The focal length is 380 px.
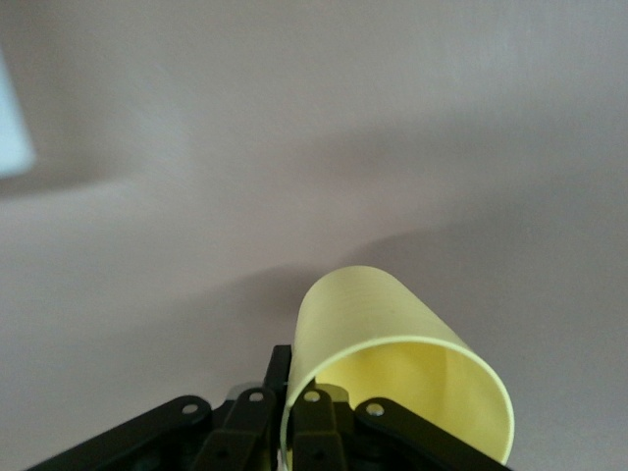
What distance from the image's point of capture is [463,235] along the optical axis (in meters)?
0.25

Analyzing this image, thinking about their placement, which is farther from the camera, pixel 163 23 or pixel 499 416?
pixel 163 23

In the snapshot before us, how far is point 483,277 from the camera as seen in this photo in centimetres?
26.0

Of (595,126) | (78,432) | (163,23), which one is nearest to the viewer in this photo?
(163,23)

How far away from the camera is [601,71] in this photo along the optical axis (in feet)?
0.76

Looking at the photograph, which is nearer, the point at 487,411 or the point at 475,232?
the point at 487,411

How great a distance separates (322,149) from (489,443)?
171 mm

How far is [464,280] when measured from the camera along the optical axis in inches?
10.20

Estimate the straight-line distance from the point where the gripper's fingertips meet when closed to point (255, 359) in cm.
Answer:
10.5

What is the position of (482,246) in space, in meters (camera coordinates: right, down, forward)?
(0.111, 0.005, 0.254)

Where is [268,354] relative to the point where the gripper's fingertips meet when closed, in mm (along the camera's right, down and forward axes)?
(-23, 17, 98)

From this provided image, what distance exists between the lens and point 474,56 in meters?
0.23

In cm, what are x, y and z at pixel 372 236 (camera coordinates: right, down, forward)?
(3.6, -0.2, 24.7)

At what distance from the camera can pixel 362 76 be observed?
0.733 feet

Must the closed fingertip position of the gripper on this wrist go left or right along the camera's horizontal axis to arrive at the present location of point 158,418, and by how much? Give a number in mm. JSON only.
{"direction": "left", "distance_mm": 34}

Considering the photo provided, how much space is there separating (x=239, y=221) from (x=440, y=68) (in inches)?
6.00

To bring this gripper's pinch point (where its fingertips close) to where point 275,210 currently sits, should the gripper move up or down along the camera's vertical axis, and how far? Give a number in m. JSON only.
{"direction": "up", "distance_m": 0.081}

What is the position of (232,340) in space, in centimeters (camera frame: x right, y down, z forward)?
(-5.8, 6.9, 25.8)

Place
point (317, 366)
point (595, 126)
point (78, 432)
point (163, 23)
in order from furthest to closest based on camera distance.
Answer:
point (78, 432)
point (595, 126)
point (163, 23)
point (317, 366)

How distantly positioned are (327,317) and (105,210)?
6.41 inches

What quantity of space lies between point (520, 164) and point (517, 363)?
0.14m

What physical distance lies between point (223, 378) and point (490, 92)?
255mm

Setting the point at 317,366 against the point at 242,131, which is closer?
the point at 317,366

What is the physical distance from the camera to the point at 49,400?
0.26m

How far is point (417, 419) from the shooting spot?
0.11 m

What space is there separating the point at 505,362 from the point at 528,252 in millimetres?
84

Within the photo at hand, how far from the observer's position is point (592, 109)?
237 millimetres
